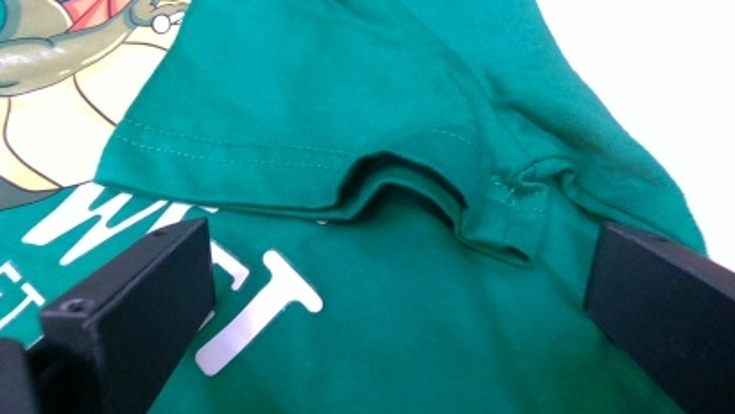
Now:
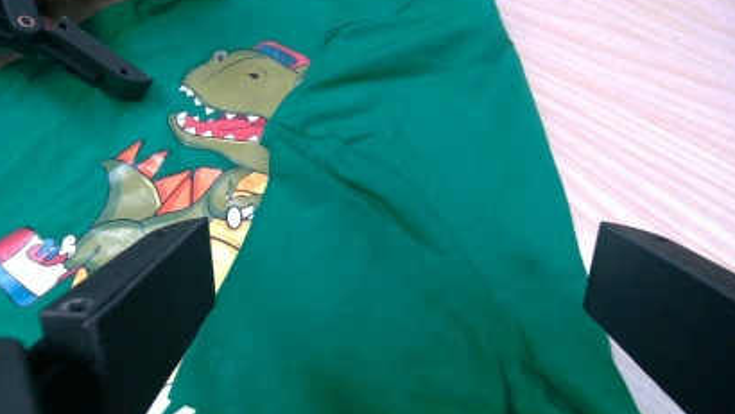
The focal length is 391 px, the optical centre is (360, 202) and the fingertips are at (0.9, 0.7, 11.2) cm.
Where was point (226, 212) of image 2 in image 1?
[152, 20]
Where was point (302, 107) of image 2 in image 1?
out of view
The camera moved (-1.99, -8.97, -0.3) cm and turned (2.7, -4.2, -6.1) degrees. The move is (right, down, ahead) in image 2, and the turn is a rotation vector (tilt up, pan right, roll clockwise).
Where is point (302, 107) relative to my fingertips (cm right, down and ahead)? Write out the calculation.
Same point in image 1: out of view, so can't triangulate
Depth ≈ 19.3 cm
Right of the camera = (x − centre x) × depth / focal length = (302 − 360) × 19.3 / 391 = -2.9 cm
Down from the camera = (y − centre y) × depth / focal length = (107 − 202) × 19.3 / 391 = -4.7 cm
From the fingertips = (right, down, depth) − fingertips = (-2.9, -4.7, 19.3) − (0.9, 0.7, 11.2) = (-3.8, -5.4, 8.1) cm
Would the fingertips close on that exact spot? no
